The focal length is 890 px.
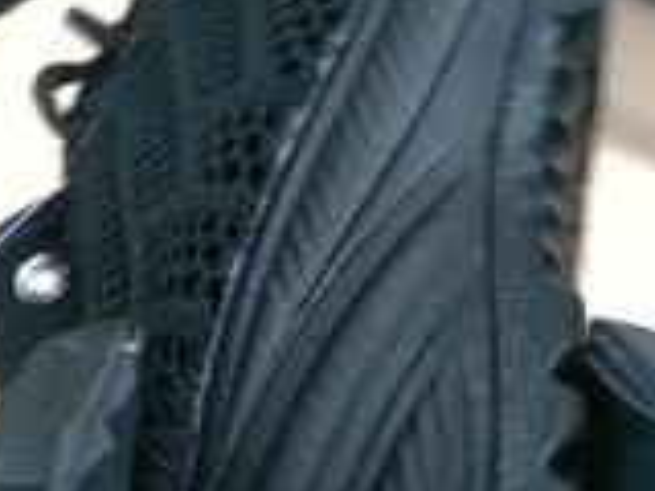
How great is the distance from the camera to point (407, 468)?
8.2cm

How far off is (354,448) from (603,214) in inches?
5.68

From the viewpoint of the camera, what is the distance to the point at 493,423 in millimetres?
83

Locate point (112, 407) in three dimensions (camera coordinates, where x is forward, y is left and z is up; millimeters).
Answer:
(81, 20, -15)

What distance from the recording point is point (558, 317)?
0.087 metres

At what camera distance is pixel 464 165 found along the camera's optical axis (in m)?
0.090

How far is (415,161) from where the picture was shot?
0.298 feet

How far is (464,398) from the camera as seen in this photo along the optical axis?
8.4 cm

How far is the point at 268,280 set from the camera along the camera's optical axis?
90mm

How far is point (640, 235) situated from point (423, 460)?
14.1cm

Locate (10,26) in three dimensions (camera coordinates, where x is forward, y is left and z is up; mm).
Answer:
(256, 91, 62)

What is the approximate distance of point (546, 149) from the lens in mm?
90

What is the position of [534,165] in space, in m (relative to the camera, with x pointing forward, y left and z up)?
(0.090, -0.020, 0.008)

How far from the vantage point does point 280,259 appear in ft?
0.295

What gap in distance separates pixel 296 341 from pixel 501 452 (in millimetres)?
22

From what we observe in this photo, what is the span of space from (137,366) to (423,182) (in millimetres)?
35
